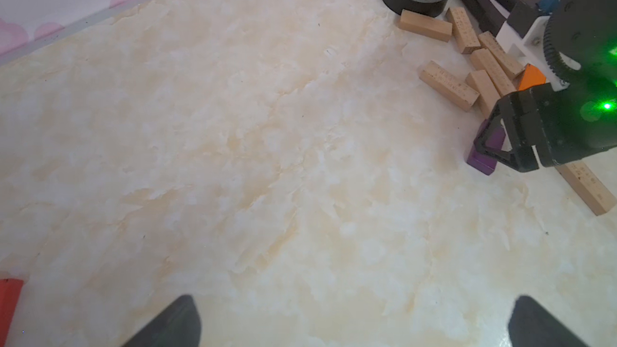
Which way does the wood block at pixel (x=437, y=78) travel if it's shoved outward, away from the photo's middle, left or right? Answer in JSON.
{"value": "right"}
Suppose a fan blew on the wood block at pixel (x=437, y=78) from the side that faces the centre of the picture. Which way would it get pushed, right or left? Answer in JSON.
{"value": "right"}
